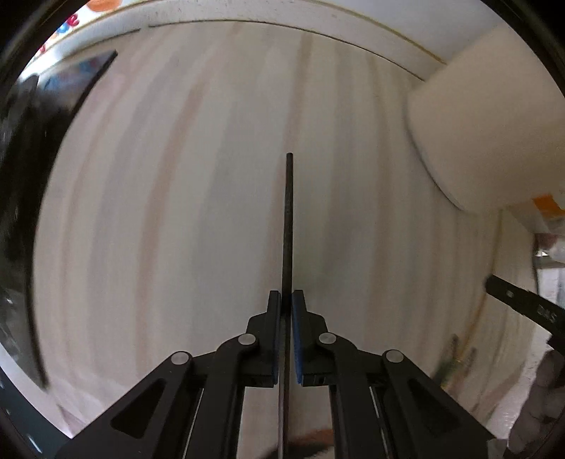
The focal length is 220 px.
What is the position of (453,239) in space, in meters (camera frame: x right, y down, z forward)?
(0.175, 0.000, 0.171)

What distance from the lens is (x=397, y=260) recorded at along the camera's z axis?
0.15 meters

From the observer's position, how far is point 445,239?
0.549 feet

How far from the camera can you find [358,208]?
14.8 cm

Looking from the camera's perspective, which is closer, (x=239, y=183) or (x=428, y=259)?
(x=239, y=183)

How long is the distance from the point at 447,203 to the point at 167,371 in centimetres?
24.8

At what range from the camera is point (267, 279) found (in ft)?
0.43

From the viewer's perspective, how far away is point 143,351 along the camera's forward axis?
0.371 feet

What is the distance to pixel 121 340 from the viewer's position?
110mm

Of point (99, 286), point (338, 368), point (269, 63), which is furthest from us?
point (269, 63)

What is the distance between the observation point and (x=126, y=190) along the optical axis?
0.392ft

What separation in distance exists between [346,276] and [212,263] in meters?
0.09

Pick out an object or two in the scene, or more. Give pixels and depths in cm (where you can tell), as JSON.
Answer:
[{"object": "chopstick", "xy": [288, 226], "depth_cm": 13.2}, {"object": "striped counter", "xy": [176, 211], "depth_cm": 12.5}, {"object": "holder", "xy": [487, 127]}]

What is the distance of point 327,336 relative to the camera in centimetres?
7.9

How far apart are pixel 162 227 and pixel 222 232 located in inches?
1.57

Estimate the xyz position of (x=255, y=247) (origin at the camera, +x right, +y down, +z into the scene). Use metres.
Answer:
(-0.016, 0.005, 0.133)

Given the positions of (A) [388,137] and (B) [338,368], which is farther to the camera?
(A) [388,137]

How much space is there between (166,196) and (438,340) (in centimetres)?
26.9
